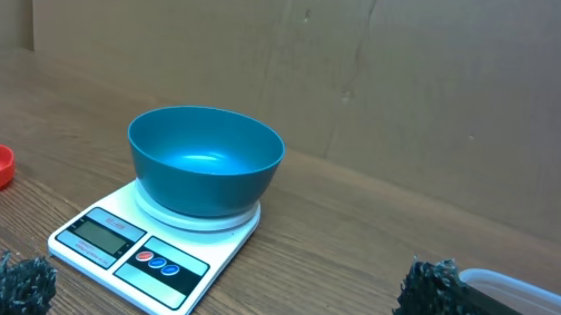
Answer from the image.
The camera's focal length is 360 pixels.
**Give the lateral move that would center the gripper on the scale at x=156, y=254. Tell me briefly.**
7.0 cm to the left, roughly.

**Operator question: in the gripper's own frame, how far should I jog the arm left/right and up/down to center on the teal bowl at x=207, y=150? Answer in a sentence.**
You'd move 3.3 cm to the left and 12.7 cm down.

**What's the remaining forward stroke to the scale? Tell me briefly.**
About 18.9 cm along the axis.

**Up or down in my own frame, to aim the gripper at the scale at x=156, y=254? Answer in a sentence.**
To aim directly at the scale at x=156, y=254, the end effector must shift, in its own frame, down.

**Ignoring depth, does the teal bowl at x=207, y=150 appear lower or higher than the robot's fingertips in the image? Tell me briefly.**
The teal bowl at x=207, y=150 is higher in the image.

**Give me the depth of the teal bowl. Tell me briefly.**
About 46.9 cm from the camera.

